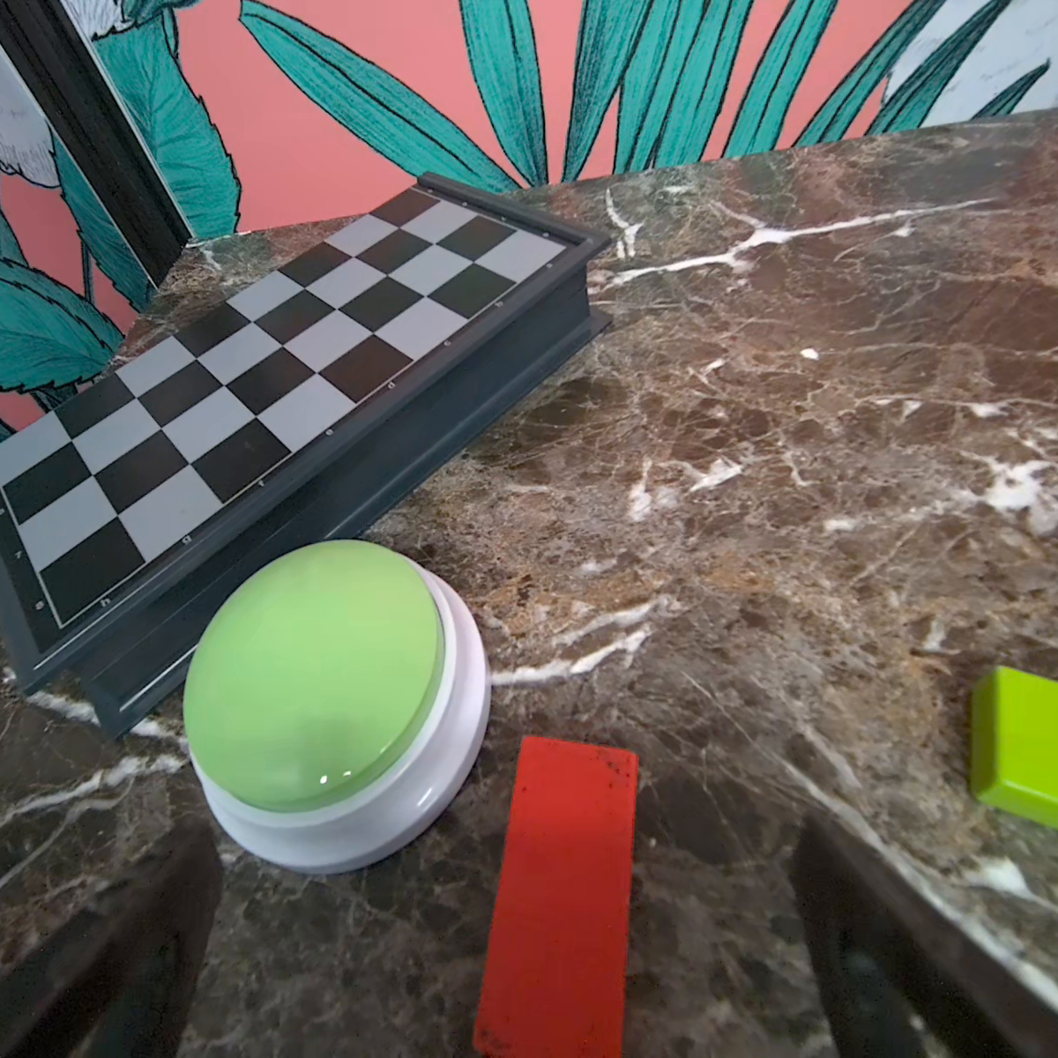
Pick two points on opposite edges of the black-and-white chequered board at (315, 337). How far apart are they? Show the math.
Real size ≈ 22.4 cm
Edge pixels: (21, 543), (491, 216)
Apparent size = √((491 − 21)² + (543 − 216)²) = 573 px
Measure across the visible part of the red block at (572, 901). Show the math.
Real size ≈ 2.9 cm
Edge pixels: (496, 896), (628, 905)
Apparent size = √((628 − 496)² + (905 − 896)²) = 132 px
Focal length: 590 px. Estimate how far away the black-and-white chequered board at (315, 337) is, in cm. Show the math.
Distance from the camera = focal length × real size / apparent size = 590 × 22.4 / 573 = 23.1 cm
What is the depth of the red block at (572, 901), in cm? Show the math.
Distance from the camera = focal length × real size / apparent size = 590 × 2.9 / 132 = 13.0 cm
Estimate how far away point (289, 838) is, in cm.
14.7
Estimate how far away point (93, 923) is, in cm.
7.1
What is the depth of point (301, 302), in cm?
26.3
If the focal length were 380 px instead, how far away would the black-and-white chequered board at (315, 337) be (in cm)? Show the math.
Distance from the camera = focal length × real size / apparent size = 380 × 22.4 / 573 = 14.9 cm
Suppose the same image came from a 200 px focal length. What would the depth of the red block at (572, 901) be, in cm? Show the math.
Distance from the camera = focal length × real size / apparent size = 200 × 2.9 / 132 = 4.4 cm
